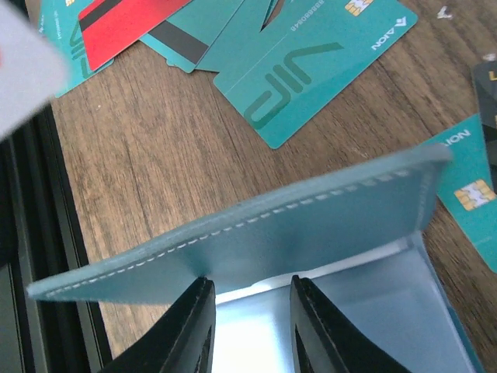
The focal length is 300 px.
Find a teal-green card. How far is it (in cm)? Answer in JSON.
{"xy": [467, 194], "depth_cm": 11.2}
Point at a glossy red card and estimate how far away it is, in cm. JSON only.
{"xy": [111, 23], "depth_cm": 20.2}
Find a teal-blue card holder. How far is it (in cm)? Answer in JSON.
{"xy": [392, 297], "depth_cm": 11.3}
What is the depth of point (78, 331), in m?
0.181
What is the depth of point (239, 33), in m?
0.163
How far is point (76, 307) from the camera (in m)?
0.186
